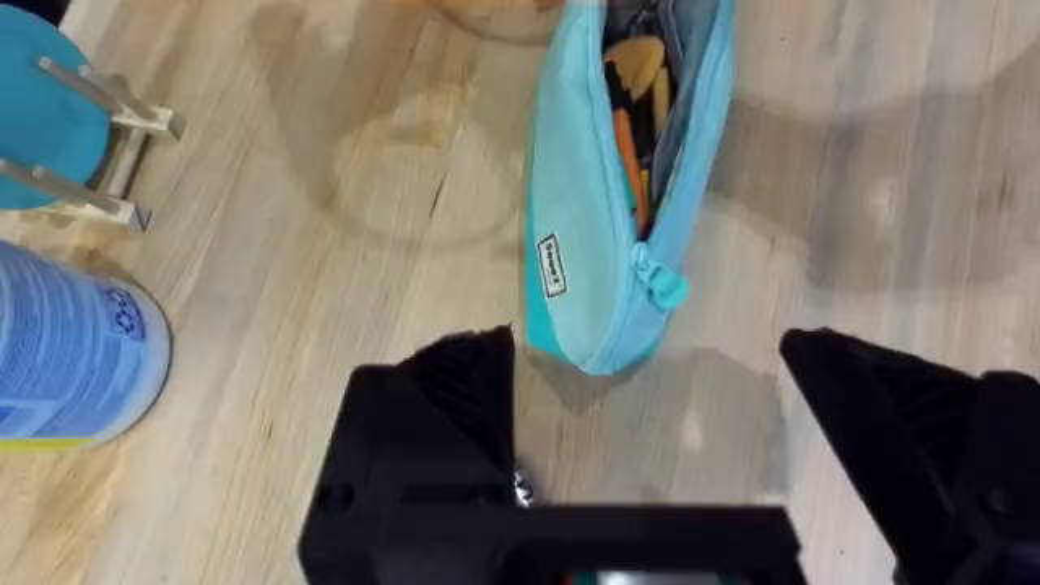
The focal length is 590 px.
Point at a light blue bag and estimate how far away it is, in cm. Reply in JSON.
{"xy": [605, 285], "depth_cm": 28.3}
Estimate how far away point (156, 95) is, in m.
0.42
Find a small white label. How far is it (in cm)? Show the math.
Location: (550, 260)
Edge pixels: (545, 237), (557, 295)
Span in the image = √((557 - 545)² + (295 - 237)²) = 59 px
Physical span ≈ 3.2 cm
Distance from the camera = focal length · physical span / span in the image = 590 · 3.2 / 59 = 32.0 cm
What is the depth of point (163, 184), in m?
0.40
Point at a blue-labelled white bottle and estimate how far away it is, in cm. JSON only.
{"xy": [85, 332], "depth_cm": 30.6}
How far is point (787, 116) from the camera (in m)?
0.38
